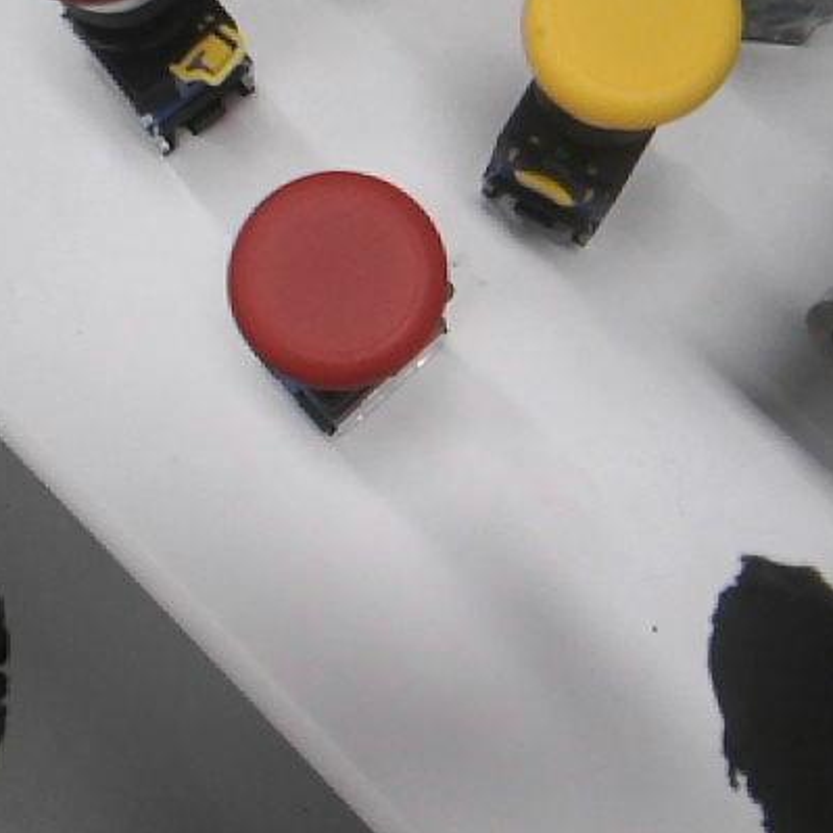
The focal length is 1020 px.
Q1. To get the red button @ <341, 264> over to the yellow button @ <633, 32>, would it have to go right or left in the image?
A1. right

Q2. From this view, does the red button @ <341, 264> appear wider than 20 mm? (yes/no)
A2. yes

